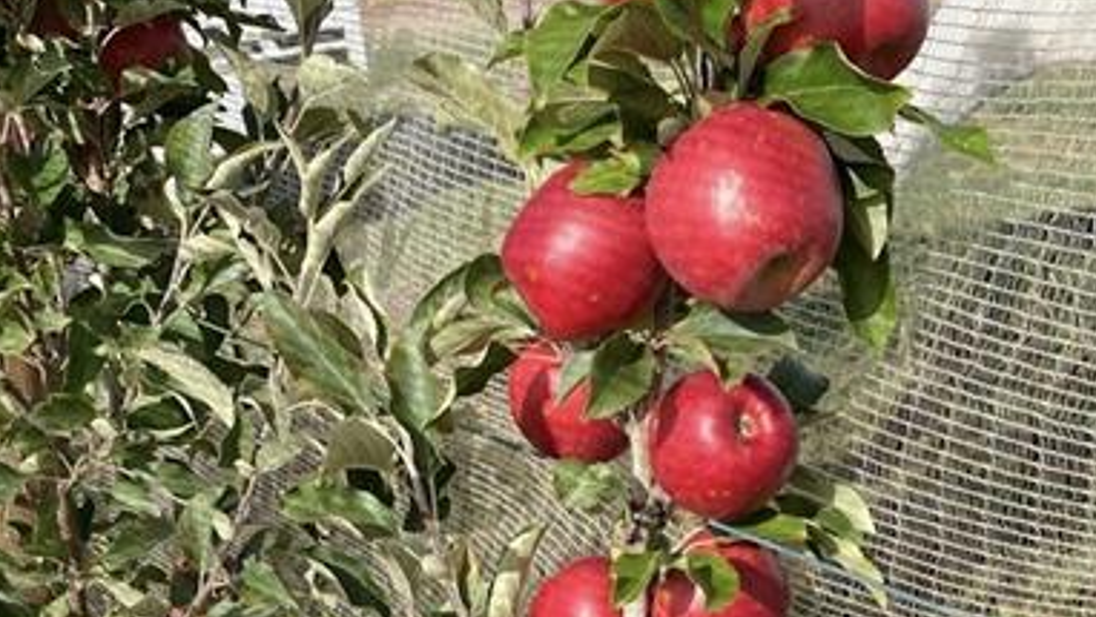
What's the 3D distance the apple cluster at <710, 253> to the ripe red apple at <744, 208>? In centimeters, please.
2.3
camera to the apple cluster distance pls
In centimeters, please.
91.4
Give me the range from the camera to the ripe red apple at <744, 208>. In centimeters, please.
90.3
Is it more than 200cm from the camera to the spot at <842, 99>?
No.
